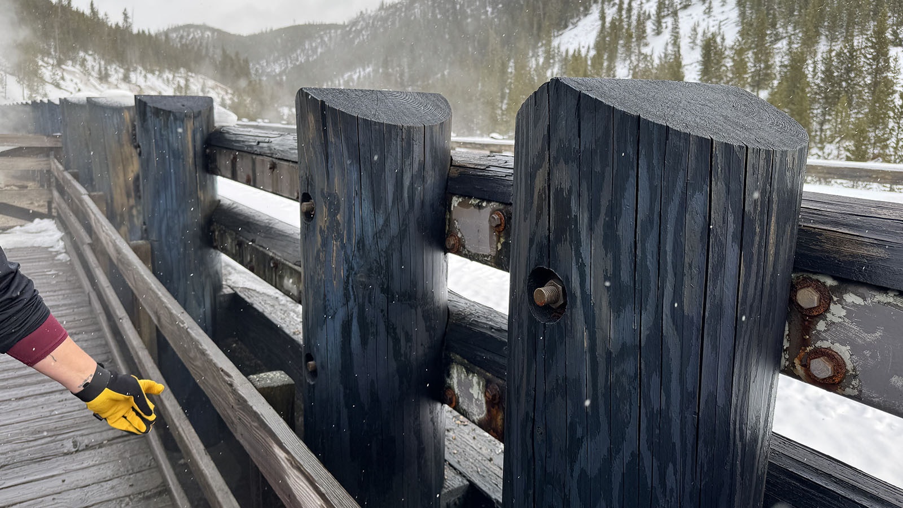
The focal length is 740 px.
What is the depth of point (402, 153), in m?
1.32
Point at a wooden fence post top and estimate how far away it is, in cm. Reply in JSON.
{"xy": [698, 110], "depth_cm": 87.7}
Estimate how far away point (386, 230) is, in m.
1.33
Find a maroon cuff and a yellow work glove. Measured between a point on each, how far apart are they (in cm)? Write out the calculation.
Maroon cuff: pixel (39, 342), depth ~ 141.4 cm
Yellow work glove: pixel (121, 399), depth ~ 162.5 cm
Difference in the image plane ~ 16.3 cm
Depth difference = 162.5 - 141.4 = 21.1 cm
Distance = sqrt(difference in the image plane**2 + depth difference**2) = sqrt(16.3**2 + 21.1**2) = 26.7 cm
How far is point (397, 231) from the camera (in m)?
1.33
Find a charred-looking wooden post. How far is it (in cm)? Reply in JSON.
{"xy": [648, 291], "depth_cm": 86.7}
